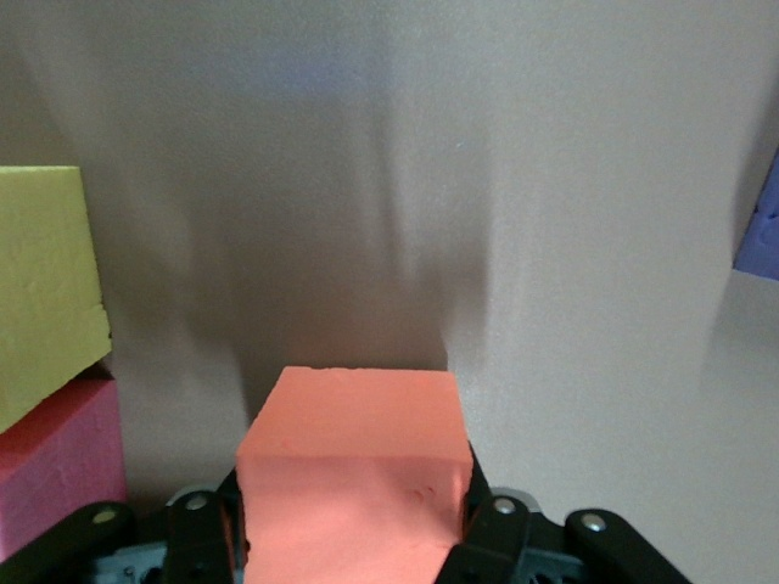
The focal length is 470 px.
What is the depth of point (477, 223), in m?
0.162
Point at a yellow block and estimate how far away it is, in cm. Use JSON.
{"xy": [52, 315], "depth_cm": 13.6}
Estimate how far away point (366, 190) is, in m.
0.156
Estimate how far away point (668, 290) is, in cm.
17.4
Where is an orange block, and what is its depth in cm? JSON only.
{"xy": [356, 465], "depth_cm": 11.6}
